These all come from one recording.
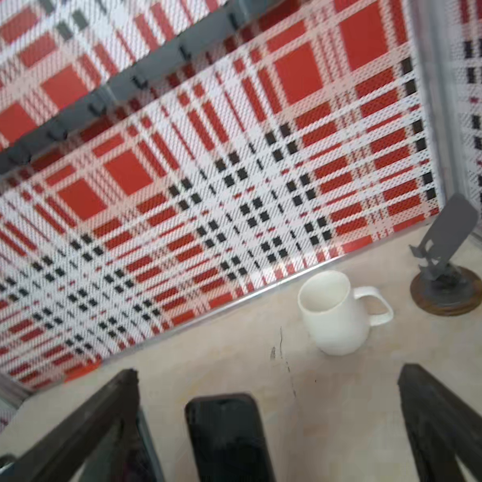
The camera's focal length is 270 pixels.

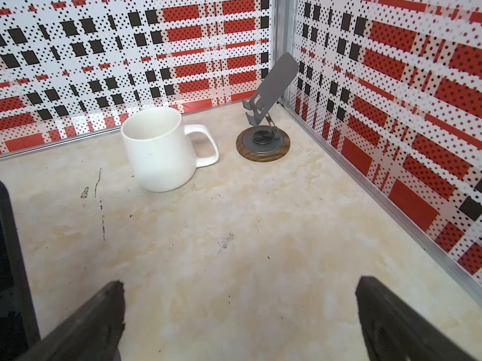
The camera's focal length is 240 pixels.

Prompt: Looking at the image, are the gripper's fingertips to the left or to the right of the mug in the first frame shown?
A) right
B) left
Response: B) left

